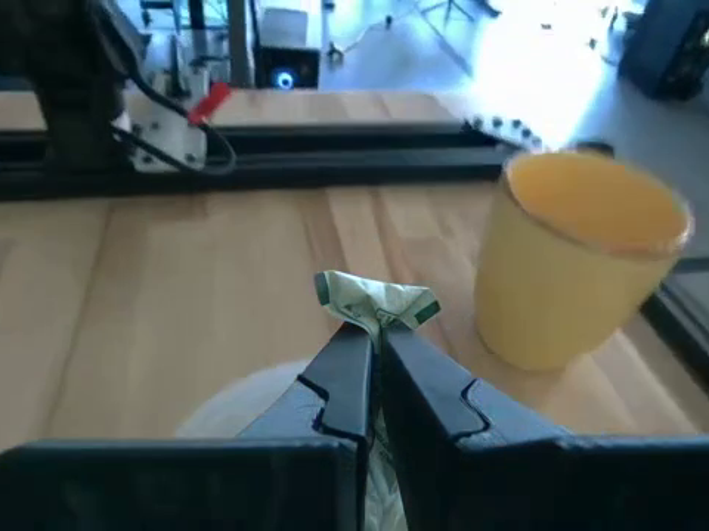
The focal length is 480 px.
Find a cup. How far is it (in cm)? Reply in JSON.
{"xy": [550, 241], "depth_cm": 20.5}
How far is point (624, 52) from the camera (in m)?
2.880
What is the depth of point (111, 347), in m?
0.265
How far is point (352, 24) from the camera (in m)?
3.296
